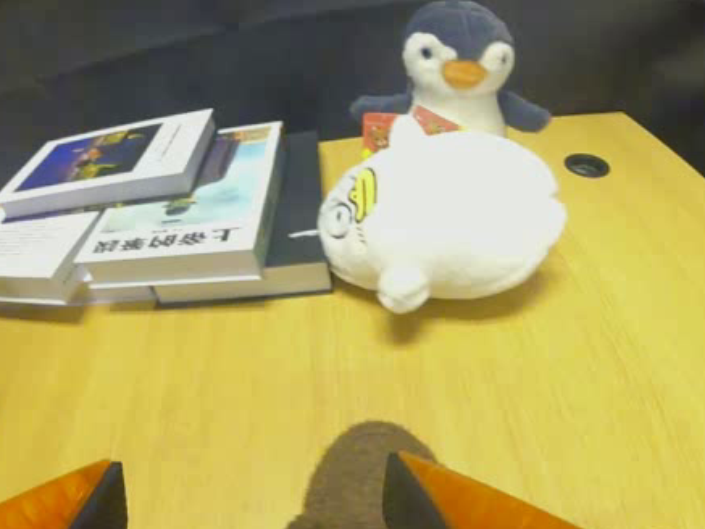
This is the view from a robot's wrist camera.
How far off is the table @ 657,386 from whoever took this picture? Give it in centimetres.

Maybe 32.7 cm.

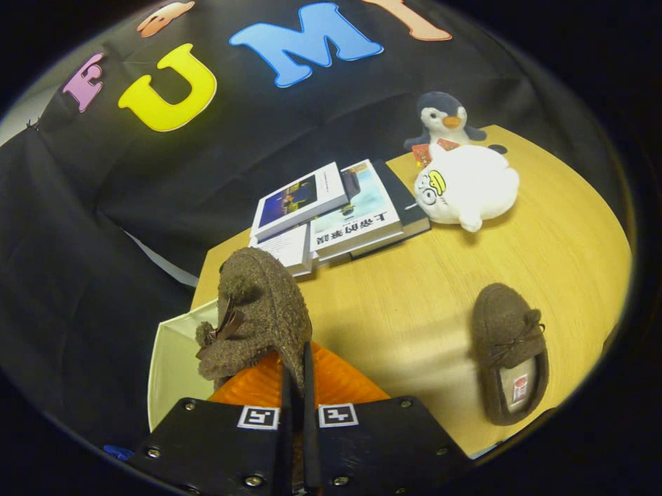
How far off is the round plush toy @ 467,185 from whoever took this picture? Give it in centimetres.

Maybe 30.5 cm.

